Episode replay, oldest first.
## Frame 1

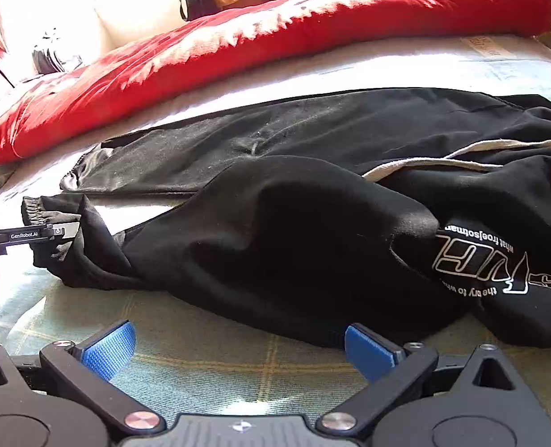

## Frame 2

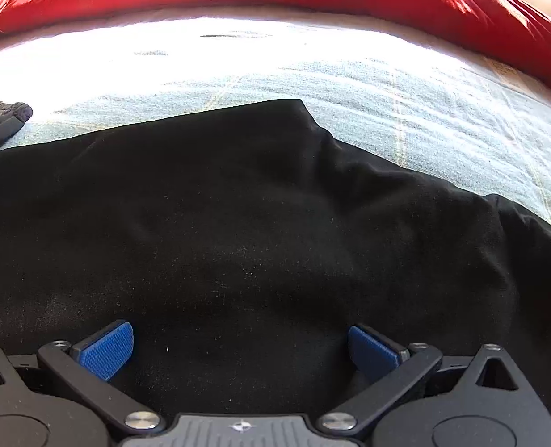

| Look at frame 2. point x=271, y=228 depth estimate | 17.8cm |
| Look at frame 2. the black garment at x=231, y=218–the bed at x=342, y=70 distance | 25.4cm |
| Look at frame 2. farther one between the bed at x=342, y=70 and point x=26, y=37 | Point x=26, y=37 |
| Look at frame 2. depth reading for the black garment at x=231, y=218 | 18.2cm |
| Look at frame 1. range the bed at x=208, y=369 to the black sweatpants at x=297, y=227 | 12.9cm |
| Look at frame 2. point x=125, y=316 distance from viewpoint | 14.2cm |
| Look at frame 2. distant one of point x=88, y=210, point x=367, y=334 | Point x=88, y=210 |
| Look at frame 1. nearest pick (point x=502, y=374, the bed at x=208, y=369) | Point x=502, y=374 |
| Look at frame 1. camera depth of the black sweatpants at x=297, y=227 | 20.7cm |
